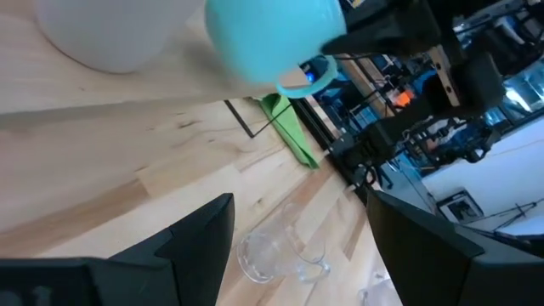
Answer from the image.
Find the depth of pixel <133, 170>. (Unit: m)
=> 0.307
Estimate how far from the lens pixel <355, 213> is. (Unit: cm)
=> 64.1
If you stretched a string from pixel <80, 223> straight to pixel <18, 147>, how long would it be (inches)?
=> 3.4
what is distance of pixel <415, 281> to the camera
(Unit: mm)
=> 76
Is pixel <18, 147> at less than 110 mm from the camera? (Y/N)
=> N
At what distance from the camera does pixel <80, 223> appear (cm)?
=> 24.2
